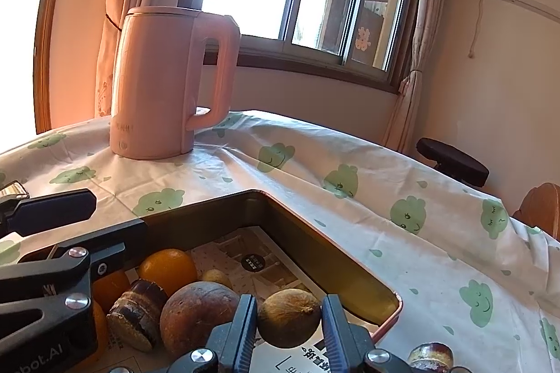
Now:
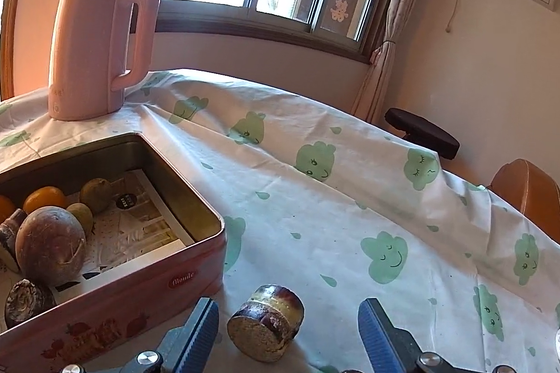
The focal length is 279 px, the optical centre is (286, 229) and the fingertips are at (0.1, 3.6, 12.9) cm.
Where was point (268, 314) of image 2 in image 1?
[440, 368]
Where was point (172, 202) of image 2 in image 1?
[309, 266]
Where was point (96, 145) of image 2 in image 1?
[217, 202]
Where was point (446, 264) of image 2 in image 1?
[518, 303]
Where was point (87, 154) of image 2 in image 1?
[206, 211]
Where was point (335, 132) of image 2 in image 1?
[422, 186]
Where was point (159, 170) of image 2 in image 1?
[296, 234]
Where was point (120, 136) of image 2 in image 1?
[242, 193]
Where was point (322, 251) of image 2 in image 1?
[436, 303]
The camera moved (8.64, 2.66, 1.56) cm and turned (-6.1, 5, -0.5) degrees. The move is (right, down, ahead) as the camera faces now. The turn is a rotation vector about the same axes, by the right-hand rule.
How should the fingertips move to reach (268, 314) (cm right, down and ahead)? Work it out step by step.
Match in image 1: (440, 368)
Lens distortion: too large to triangulate
Depth by eye ≈ 13.2 cm
Right of the camera = (x - centre x) * depth / focal length = (268 - 286) * 13.2 / 279 = -0.9 cm
Down from the camera = (y - centre y) * depth / focal length = (314 - 229) * 13.2 / 279 = 4.0 cm
From the fingertips = (right, down, depth) - fingertips = (-0.9, 4.0, 13.2) - (0.1, 3.6, 12.9) = (-1.0, 0.4, 0.3) cm
If I closed now, would that point be between the fingertips? yes
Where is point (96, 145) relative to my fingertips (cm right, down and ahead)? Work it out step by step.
Match in image 1: (217, 202)
Lens distortion: too large to triangulate
Depth by eye ≈ 18.2 cm
Right of the camera ≈ -15.6 cm
Down from the camera ≈ -6.9 cm
From the fingertips = (right, down, depth) - fingertips = (-15.6, -6.9, 18.2) - (0.1, 3.6, 12.9) = (-15.7, -10.5, 5.3) cm
If I closed now, would that point be between the fingertips? no
